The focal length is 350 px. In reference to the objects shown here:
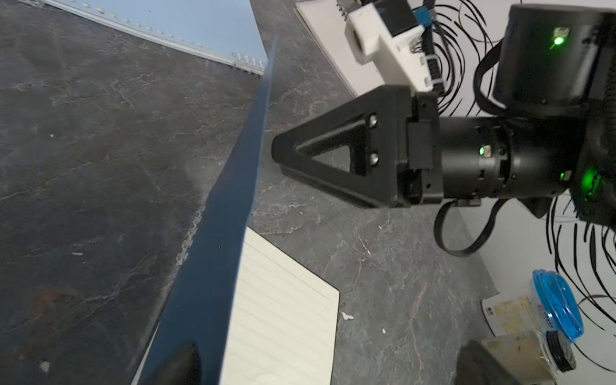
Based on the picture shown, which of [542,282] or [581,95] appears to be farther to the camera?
[542,282]

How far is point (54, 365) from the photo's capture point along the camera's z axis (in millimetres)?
191

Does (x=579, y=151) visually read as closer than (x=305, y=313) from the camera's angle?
Yes

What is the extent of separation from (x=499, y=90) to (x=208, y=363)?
22.7 centimetres

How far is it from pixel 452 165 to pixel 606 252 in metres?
0.545

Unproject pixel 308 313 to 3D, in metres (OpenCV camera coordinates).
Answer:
(0.001, 0.095, 0.313)

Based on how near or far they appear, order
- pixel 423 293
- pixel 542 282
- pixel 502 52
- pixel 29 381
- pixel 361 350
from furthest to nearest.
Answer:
pixel 542 282, pixel 423 293, pixel 361 350, pixel 502 52, pixel 29 381

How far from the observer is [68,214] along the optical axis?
21.8 cm

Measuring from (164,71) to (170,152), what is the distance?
75 millimetres

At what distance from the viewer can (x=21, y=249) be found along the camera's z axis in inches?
7.78

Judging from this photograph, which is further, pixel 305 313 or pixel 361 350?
pixel 361 350

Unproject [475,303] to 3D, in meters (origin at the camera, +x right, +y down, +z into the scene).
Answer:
(0.259, 0.158, 0.547)

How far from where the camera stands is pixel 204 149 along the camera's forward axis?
0.303 meters

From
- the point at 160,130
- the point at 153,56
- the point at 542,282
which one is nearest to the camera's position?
the point at 160,130

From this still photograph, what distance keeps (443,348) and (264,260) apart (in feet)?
0.887

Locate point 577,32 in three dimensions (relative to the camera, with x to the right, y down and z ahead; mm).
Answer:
(155, -86, 185)

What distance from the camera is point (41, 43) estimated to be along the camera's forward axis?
0.795 ft

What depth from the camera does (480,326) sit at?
0.528m

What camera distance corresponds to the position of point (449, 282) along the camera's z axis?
20.31 inches

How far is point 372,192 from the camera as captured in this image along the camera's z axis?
0.662 feet

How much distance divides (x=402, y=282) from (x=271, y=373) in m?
0.213

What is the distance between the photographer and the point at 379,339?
14.31 inches

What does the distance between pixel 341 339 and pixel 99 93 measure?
26.9 cm
